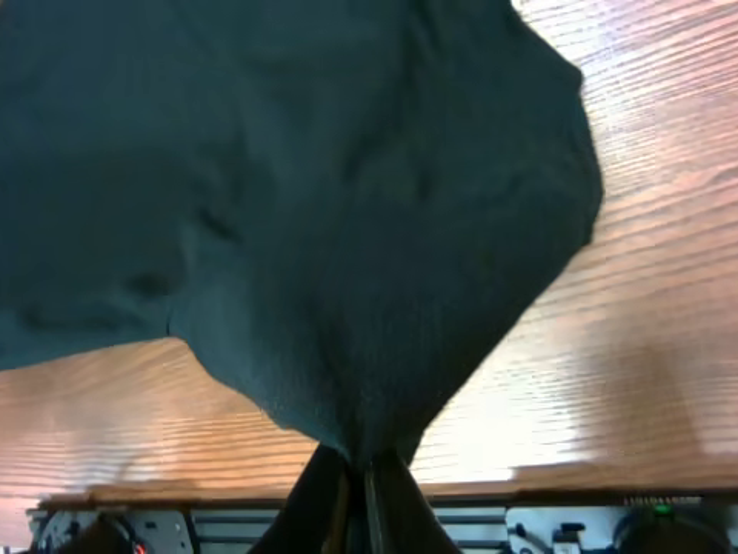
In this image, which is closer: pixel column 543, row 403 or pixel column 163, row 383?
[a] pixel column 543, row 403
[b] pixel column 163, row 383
a
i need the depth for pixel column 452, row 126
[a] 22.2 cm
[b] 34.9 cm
b
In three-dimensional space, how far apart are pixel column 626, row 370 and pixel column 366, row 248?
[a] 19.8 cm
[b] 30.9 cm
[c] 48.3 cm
a
